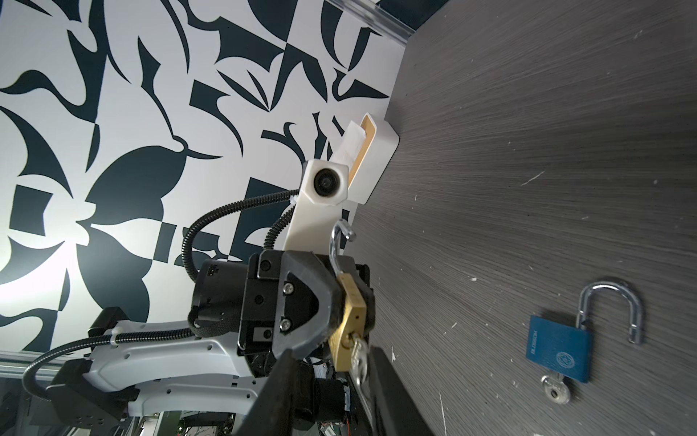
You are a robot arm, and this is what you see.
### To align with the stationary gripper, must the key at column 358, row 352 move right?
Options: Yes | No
No

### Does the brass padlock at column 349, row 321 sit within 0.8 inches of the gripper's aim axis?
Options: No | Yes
Yes

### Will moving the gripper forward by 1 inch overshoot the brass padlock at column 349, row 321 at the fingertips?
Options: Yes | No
Yes

